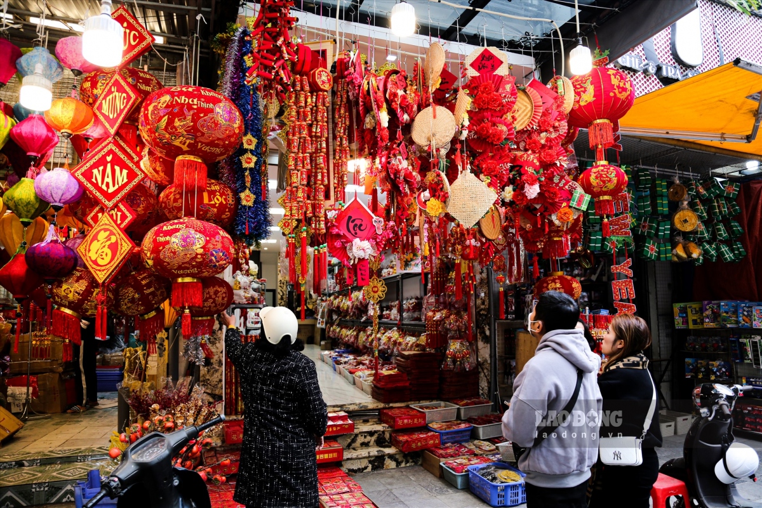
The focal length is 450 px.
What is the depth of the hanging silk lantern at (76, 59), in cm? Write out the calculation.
Edge pixels: (63, 37), (83, 73)
Actual size ≈ 21.6 cm
Apparent size = √((83 − 63)² + (73 − 37)²) = 41 px
Distance = focal length × actual size / apparent size = 450 × 21.6 / 41 = 237.1 cm
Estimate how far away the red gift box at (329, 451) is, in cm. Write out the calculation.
Edge pixels: (315, 451), (343, 451)
Actual size ≈ 21.4 cm
Apparent size = 343 − 315 = 28 px
Distance = focal length × actual size / apparent size = 450 × 21.4 / 28 = 343.9 cm
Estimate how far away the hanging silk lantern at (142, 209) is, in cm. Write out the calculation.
Edge pixels: (156, 197), (126, 229)
Actual size ≈ 25.9 cm
Apparent size = √((156 − 126)² + (229 − 197)²) = 44 px
Distance = focal length × actual size / apparent size = 450 × 25.9 / 44 = 264.9 cm
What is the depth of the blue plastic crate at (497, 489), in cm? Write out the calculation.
Edge pixels: (469, 483), (525, 483)
Actual size ≈ 37.9 cm
Apparent size = 525 − 469 = 56 px
Distance = focal length × actual size / apparent size = 450 × 37.9 / 56 = 304.6 cm
